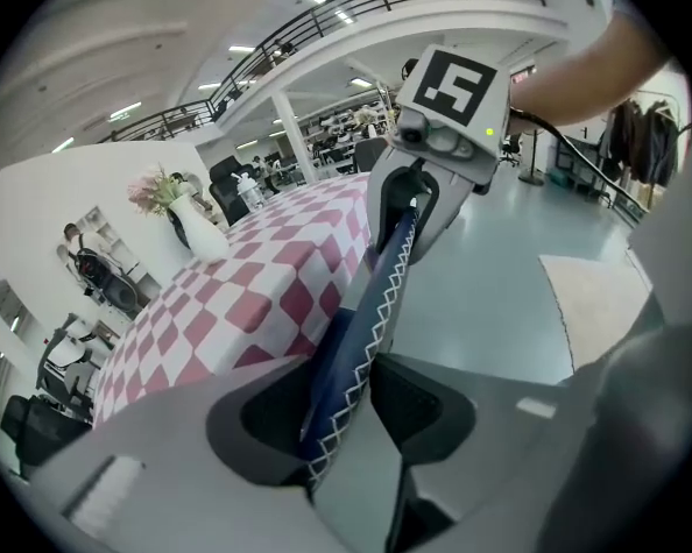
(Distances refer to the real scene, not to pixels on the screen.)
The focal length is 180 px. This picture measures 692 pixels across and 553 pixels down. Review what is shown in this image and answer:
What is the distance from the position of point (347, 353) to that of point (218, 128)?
6324 millimetres

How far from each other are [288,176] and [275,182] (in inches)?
21.74

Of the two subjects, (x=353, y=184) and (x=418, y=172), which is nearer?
(x=418, y=172)

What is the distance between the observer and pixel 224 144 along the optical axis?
3.73 meters

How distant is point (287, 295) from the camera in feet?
0.97

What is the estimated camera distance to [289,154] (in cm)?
467.5

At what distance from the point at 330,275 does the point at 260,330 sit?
0.20 metres

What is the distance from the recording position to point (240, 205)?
57.67 inches

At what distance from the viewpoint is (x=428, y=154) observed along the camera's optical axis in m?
0.13

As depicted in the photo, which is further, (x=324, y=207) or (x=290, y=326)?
(x=324, y=207)

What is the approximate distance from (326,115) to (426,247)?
14.749 feet

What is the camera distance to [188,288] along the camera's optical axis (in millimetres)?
375

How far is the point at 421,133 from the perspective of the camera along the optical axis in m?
0.12

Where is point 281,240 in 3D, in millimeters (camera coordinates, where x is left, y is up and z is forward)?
(151, 85, 391)

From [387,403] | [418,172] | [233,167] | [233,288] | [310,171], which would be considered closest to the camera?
[387,403]

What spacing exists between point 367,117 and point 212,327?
2.05m

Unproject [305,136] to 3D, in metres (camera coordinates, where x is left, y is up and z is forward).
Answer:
(0.907, 3.209, 3.310)

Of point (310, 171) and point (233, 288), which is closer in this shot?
point (233, 288)

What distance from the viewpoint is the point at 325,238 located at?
37.7cm

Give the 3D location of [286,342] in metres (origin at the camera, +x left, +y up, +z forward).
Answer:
(0.110, -0.123, 0.302)

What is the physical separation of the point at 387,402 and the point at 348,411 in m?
0.02

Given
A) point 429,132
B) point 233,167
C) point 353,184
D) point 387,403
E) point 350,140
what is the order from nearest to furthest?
point 387,403, point 429,132, point 353,184, point 233,167, point 350,140

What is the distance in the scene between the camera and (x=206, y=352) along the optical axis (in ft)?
0.68
